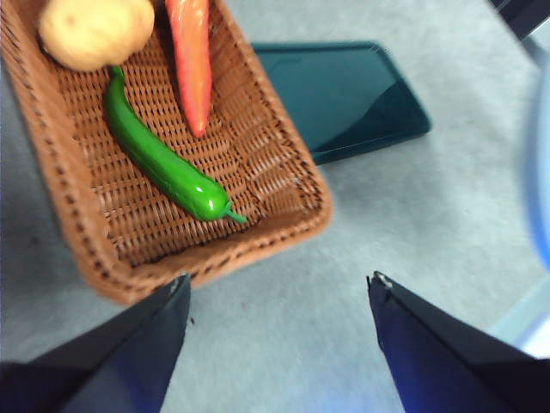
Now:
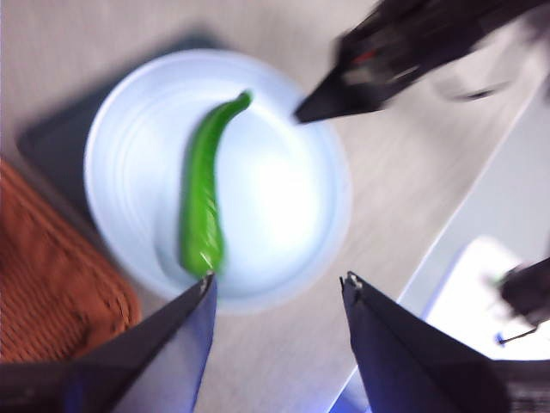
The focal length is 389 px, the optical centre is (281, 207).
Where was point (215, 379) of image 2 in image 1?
[342, 314]
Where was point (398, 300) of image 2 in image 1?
[497, 327]
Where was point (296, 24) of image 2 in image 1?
[453, 71]
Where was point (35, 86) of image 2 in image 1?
[256, 16]
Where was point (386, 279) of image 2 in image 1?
[490, 304]
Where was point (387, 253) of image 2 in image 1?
[494, 283]
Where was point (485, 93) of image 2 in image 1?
out of view
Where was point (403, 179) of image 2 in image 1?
[515, 230]
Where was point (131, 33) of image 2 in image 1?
[333, 14]
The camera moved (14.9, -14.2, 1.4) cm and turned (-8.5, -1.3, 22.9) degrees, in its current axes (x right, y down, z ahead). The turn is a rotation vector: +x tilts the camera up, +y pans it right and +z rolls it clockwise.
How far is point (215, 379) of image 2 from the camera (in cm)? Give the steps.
Same point in image 1: (342, 314)
Lens distortion: small
With the camera's turn undone = (342, 314) rotated by (8.5, 1.3, -22.9) degrees = (374, 223)
Shift in x = 374 - 215 = 159 px
Pixels from centre = 374 - 281 = 93 px
Depth = (focal length * move right - pixels from centre * move ahead) / shift = (389 * 14.9 - 93 * 1.4) / 159 = (5796.1 - 130.2) / 159 = 5665.9 / 159 = 35.6 cm
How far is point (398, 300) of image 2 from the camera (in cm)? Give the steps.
Same point in image 1: (497, 327)
Lens distortion: small
With the camera's turn undone = (497, 327) rotated by (8.5, 1.3, -22.9) degrees = (523, 175)
Shift in x = 523 - 398 = 125 px
Pixels from centre = 523 - 281 = 242 px
Depth = (focal length * move right - pixels from centre * move ahead) / shift = (389 * 14.9 - 242 * 1.4) / 125 = (5796.1 - 338.8) / 125 = 5457.3 / 125 = 43.7 cm
